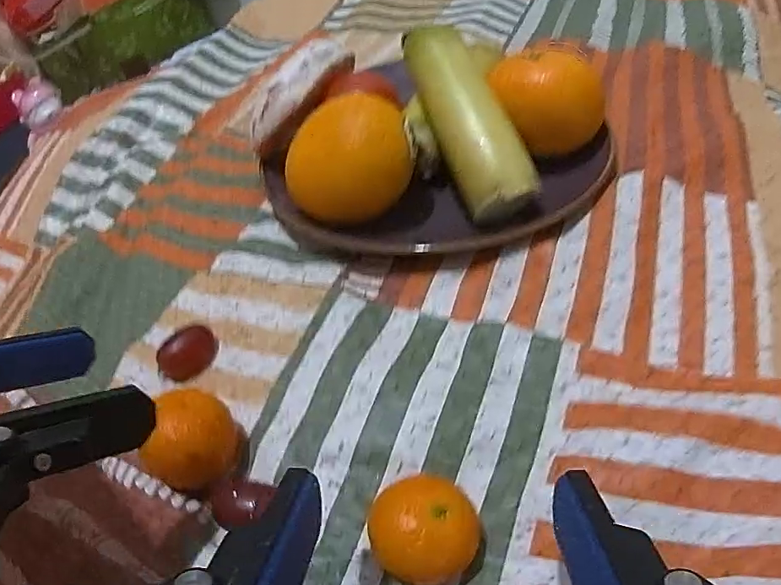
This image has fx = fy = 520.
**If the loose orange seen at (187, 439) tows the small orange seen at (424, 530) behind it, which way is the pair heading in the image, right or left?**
left

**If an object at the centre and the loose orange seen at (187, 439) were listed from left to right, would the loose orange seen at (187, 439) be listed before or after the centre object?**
before

